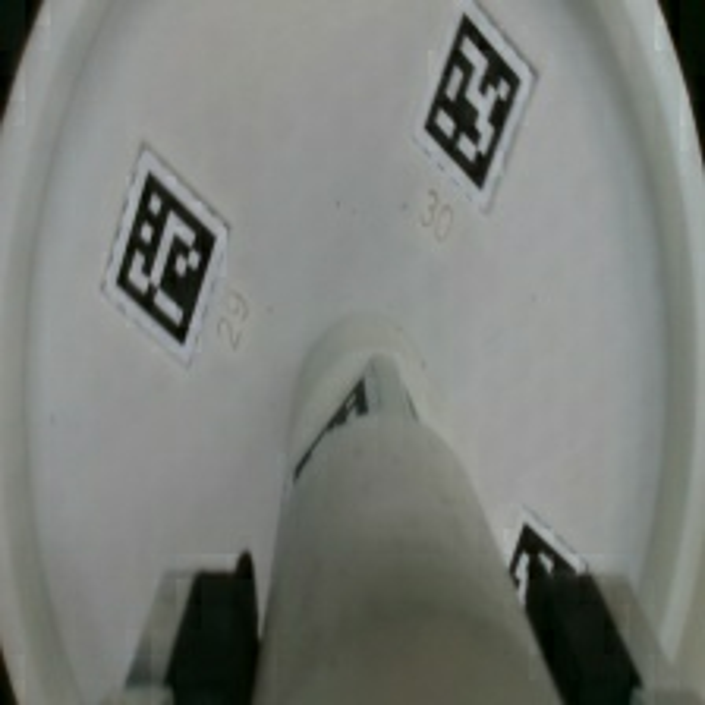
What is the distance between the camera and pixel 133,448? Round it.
It's roughly 14 cm from the lens.
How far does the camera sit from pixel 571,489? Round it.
Around 16 cm.
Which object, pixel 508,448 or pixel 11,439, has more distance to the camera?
Pixel 508,448 is deeper.
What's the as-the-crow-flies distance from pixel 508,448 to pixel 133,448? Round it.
11 cm or so.
